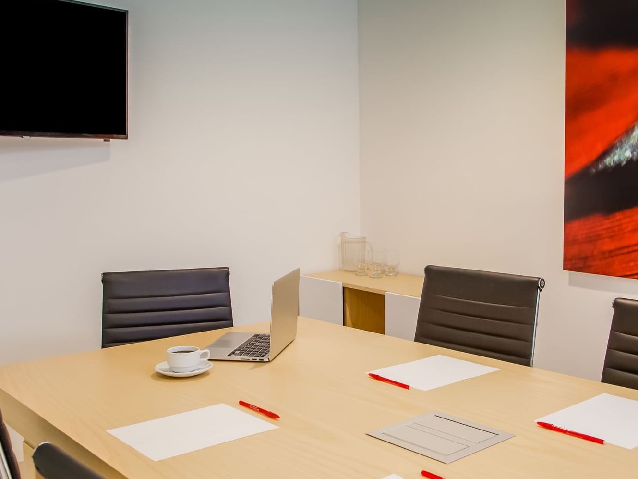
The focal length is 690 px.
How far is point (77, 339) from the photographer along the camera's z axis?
3669 millimetres

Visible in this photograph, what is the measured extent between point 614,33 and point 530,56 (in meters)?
0.51

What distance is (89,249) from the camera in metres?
3.67

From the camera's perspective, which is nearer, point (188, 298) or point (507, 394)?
point (507, 394)

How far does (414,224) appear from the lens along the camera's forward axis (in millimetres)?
4423

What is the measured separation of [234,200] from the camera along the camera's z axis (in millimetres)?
4205

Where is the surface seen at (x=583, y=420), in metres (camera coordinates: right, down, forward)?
(0.67, 0.46, 1.73)

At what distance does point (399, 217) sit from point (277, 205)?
81 centimetres

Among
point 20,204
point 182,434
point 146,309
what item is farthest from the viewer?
point 20,204

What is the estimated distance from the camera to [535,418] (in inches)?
69.4

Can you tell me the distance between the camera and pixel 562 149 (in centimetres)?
353

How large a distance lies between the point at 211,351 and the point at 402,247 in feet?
7.47

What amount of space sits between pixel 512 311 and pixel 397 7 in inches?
101

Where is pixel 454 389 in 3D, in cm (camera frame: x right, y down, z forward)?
(40, 44, 202)

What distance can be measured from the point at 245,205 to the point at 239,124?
49 cm

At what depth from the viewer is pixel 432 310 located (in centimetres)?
280

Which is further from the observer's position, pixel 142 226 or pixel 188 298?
pixel 142 226

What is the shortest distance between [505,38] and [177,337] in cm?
240

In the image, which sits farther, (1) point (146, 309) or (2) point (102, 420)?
(1) point (146, 309)

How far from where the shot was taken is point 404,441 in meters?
1.62

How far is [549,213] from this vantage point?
142 inches

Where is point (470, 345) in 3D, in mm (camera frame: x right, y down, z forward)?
(587, 410, 2662)

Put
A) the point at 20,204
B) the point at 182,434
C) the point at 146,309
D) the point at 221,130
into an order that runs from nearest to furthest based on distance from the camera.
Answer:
the point at 182,434 → the point at 146,309 → the point at 20,204 → the point at 221,130
